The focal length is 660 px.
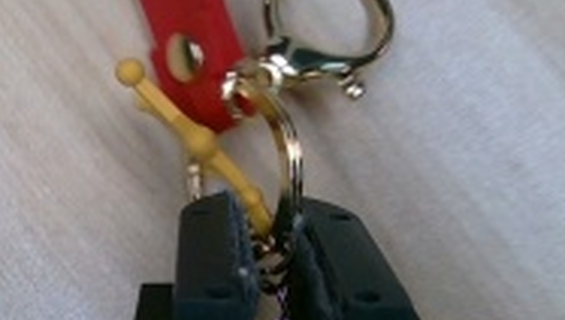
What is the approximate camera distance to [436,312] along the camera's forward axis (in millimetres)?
122

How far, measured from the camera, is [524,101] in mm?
127

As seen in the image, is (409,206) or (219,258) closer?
(219,258)

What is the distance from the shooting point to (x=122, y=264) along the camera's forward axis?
0.379ft

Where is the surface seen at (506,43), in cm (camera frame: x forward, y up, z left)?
(12.7, 2.1, -4.0)

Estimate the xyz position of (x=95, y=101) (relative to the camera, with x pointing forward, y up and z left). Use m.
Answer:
(0.117, 0.011, 0.034)

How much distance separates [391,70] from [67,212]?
0.210ft

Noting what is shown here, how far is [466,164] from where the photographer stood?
12.4cm

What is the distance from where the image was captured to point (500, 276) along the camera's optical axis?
0.406 ft

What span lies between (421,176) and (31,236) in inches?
2.82

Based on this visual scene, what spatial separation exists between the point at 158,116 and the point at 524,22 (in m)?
0.068

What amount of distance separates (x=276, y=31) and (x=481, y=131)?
4.2 cm

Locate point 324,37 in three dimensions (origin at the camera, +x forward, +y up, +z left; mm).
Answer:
(123, 22, -7)

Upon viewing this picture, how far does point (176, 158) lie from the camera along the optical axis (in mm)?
118

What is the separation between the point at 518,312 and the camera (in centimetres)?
12.4

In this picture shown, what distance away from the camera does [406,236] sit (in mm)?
122

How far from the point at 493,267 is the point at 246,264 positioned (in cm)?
5.8

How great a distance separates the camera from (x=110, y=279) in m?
0.115

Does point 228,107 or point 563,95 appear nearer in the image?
point 228,107

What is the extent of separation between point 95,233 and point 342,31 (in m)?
0.058
